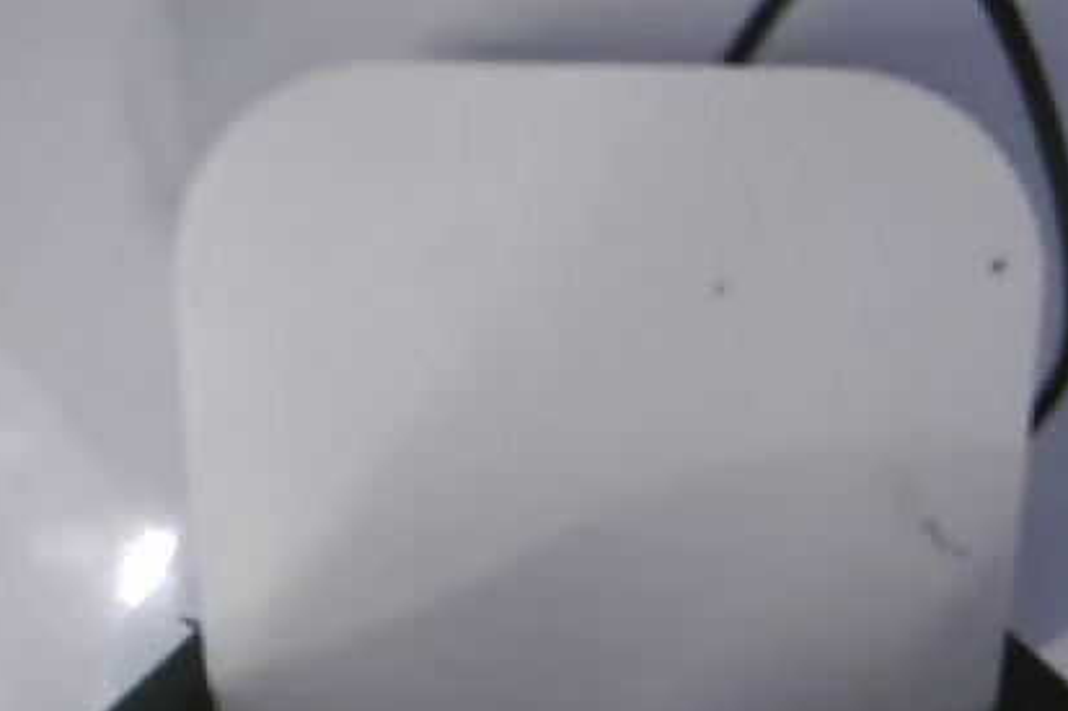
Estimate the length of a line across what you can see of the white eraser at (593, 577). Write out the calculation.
Physical span ≈ 6.3 cm
Edges: (197, 577), (1012, 577)
Span in the image = 1012 − 197 = 815 px
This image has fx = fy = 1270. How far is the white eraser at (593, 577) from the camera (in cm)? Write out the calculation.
Distance from the camera = focal length × physical span ÷ span in the image = 1270 × 6.3 ÷ 815 = 9.8 cm
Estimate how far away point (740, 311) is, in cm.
9.4
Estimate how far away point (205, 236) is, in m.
0.093
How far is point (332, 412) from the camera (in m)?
0.096
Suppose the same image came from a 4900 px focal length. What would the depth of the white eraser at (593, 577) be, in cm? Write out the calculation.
Distance from the camera = focal length × physical span ÷ span in the image = 4900 × 6.3 ÷ 815 = 37.9 cm
